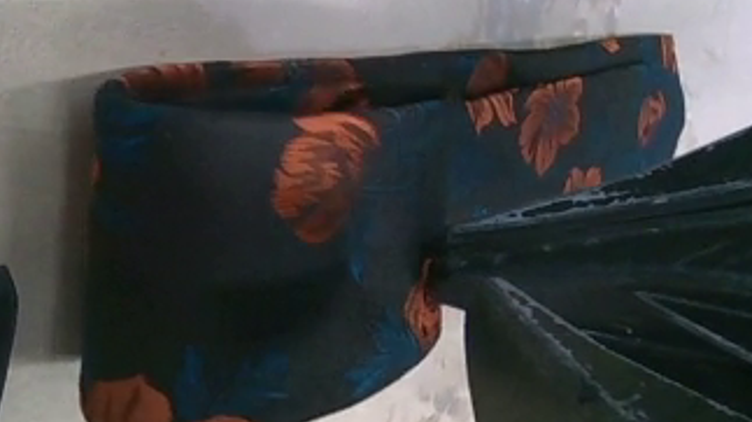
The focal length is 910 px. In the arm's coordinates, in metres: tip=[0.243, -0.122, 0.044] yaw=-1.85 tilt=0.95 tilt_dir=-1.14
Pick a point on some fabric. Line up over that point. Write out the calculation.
Fabric: pixel (278, 201)
Spot straight below the gripper: (235, 288)
Gap right in the picture ≈ 0.008 m
Gap up in the picture ≈ 0.014 m
Picture right, in the arm's axes = (cos(yaw), sin(yaw)) = (cos(-1.85), sin(-1.85)) = (-0.276, -0.961)
Picture up, in the arm's axes = (-sin(yaw), cos(yaw)) = (0.961, -0.276)
Move = gap right × picture right + gap up × picture up = 0.008 × (-0.276, -0.961) + 0.014 × (0.961, -0.276) = (0.011, -0.012) m
New position = tip + move = (0.243, -0.122) + (0.011, -0.012) = (0.254, -0.134) m
Length of the move = √(0.011² + (-0.012)²) = 0.016 m
Lined up before the move (within 0.02 m)? 0.016 < 0.02, so yes
